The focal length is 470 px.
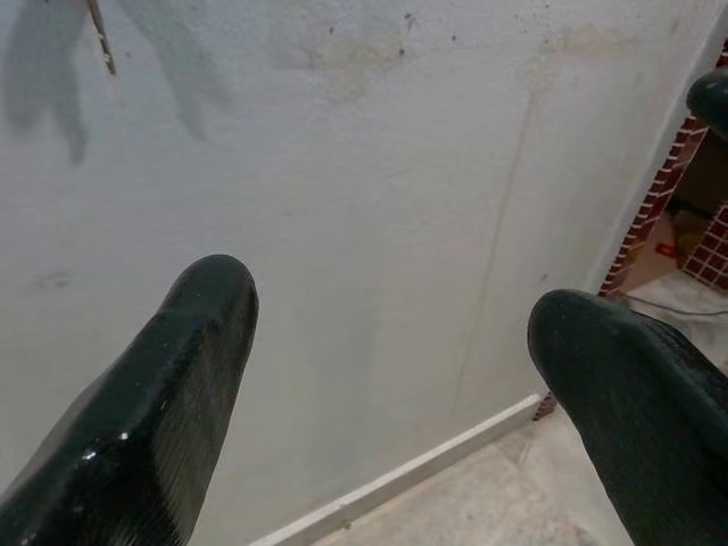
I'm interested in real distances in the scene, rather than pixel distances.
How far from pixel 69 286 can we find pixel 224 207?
0.127 metres

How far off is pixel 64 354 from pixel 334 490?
0.543 m

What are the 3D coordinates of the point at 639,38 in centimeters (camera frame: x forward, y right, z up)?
(51.4, 30.5, 25.7)

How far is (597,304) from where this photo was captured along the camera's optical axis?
0.089 metres

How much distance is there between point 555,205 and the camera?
2.029 ft

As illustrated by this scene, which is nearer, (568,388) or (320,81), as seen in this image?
(568,388)

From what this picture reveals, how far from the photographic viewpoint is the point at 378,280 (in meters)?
0.516

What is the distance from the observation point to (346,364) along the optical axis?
0.575m

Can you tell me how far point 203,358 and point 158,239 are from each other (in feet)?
1.048

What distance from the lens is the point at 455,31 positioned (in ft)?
1.270

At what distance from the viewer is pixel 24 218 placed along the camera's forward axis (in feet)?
0.986

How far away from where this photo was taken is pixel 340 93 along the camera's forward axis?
36.5 centimetres

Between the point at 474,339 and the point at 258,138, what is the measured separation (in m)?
0.490

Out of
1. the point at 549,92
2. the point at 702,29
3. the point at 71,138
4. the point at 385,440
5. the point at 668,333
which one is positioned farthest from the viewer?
the point at 385,440

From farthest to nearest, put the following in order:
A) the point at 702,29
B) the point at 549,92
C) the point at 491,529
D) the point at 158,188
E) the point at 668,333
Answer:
1. the point at 491,529
2. the point at 702,29
3. the point at 549,92
4. the point at 158,188
5. the point at 668,333

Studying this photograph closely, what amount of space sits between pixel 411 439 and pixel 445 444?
117 mm

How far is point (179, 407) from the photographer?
0.063m

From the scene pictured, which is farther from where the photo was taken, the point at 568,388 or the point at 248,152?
the point at 248,152

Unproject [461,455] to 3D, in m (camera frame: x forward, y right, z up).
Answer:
(0.945, 0.195, -0.385)

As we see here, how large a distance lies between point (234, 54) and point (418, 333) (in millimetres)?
420

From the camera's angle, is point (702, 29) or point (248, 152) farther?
point (702, 29)

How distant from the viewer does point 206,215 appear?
0.367 meters

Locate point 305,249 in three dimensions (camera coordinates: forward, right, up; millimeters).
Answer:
(439, -58, 18)
